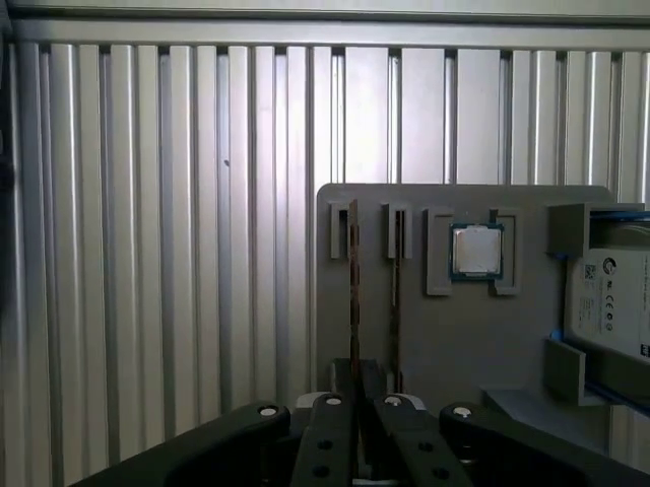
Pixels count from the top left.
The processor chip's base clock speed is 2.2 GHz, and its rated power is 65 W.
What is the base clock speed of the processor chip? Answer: The processor chip's base clock speed is 2.2 GHz.
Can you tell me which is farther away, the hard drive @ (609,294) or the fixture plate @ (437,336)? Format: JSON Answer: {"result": "fixture plate"}
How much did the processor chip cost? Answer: The photo doesn't show what the chip cost, so I can't tell.
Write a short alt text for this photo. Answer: A black gripper reaches over a grey fixture holding computer parts, set on a ribbed metal surface.
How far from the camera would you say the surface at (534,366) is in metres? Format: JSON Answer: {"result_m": 0.280}
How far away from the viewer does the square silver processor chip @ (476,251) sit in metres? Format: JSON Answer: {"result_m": 0.263}
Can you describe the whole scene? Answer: A grey moulded fixture sits on a ribbed, silvery metal surface. It holds two thin upright boards, a square silver chip and, on the right, a boxy silver device with a printed label. The black fingers of a gripper reach in from the bottom of the view.
